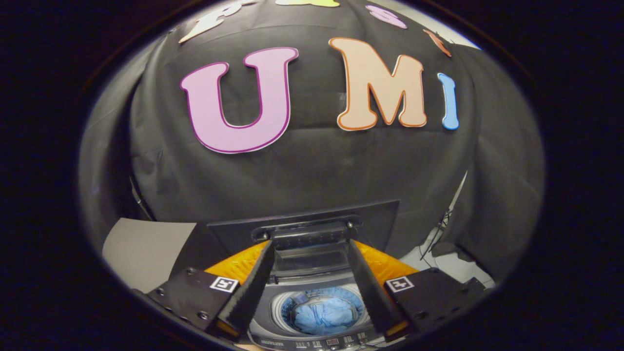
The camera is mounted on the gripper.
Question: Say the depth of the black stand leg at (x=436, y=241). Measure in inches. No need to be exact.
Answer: 38 in

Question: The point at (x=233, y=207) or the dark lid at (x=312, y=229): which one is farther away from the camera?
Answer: the point at (x=233, y=207)

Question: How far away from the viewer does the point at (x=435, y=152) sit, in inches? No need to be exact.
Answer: 18 in

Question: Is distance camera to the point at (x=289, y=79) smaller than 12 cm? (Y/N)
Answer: N

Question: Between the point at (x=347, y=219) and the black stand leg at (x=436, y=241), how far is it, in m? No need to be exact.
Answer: 1.29 m

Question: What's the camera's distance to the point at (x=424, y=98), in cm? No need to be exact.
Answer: 34 cm

